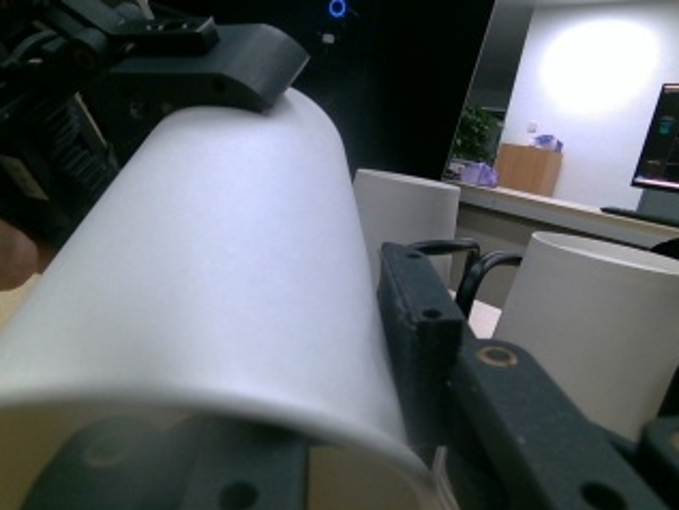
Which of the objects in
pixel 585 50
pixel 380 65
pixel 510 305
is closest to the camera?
pixel 510 305

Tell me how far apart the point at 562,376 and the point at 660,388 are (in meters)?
0.03

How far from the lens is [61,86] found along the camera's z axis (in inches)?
4.90

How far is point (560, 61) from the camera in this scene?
12.485ft

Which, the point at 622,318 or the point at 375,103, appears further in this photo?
the point at 375,103

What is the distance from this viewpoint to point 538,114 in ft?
13.05

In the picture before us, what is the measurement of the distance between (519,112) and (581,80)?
1.801 ft

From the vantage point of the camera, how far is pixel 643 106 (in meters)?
3.42

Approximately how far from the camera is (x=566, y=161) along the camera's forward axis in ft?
12.94

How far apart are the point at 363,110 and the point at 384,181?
1077 millimetres

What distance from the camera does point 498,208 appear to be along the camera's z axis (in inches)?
64.39

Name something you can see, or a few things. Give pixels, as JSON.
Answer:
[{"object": "cup", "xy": [219, 277]}]

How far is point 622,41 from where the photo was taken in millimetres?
3478

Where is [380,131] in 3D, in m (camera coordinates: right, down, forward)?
(0.109, -0.333, 1.265)

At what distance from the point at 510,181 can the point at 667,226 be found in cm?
316.2

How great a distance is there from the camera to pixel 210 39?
0.311ft

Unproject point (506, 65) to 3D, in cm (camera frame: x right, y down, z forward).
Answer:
(135.9, -154.8, 384.8)

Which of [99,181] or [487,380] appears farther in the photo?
[99,181]
